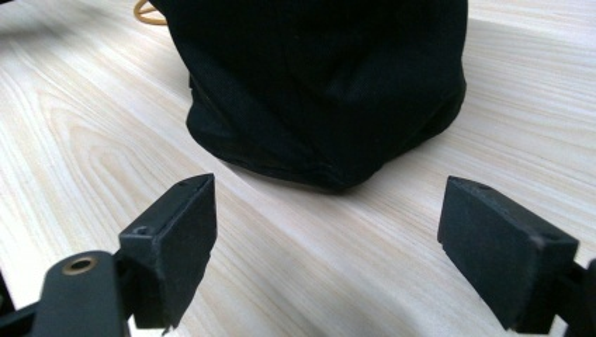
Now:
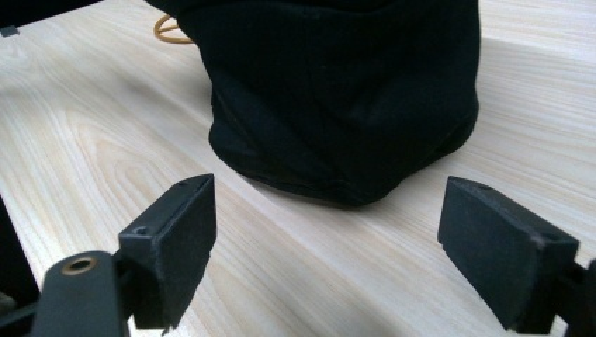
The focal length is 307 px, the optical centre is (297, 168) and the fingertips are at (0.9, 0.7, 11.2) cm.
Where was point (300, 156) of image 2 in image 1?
[277, 137]
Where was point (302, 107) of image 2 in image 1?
[277, 84]
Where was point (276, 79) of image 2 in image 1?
[248, 54]
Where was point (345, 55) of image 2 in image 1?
[319, 26]
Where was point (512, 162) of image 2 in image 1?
[499, 144]
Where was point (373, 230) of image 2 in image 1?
[356, 215]
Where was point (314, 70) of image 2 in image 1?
[287, 43]
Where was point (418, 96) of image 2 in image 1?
[399, 73]
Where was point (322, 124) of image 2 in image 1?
[298, 102]
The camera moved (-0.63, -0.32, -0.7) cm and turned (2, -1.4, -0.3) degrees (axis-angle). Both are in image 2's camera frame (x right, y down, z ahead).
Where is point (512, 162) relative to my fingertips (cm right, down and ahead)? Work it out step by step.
In image 1: (499, 144)
Lens distortion: small
With the camera's turn undone = (499, 144) rotated by (-2, 1.4, 0.3) degrees = (510, 156)
Disparity in y = 156 - 162 = -6 px, too small to triangulate
Depth by eye ≈ 18.2 cm
Right of the camera ≈ 12.9 cm
Down from the camera ≈ -0.4 cm
From the fingertips = (right, down, depth) - fingertips = (12.9, -0.4, 18.2) - (0.9, 0.7, 11.2) = (12.0, -1.1, 7.0) cm
Between the fingers? no
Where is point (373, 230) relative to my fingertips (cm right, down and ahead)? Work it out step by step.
In image 1: (356, 215)
Lens distortion: small
With the camera's turn undone = (356, 215) rotated by (-2, 1.4, 0.3) degrees = (364, 227)
Disparity in x = 364 - 373 = -9 px, too small to triangulate
Depth by eye ≈ 15.9 cm
Right of the camera = (x - centre x) · depth / focal length = (373 - 297) · 15.9 / 307 = 3.9 cm
Down from the camera = (y - centre y) · depth / focal length = (230 - 168) · 15.9 / 307 = 3.2 cm
From the fingertips = (right, down, depth) - fingertips = (3.9, 3.2, 15.9) - (0.9, 0.7, 11.2) = (3.0, 2.5, 4.7) cm
Between the fingers? no
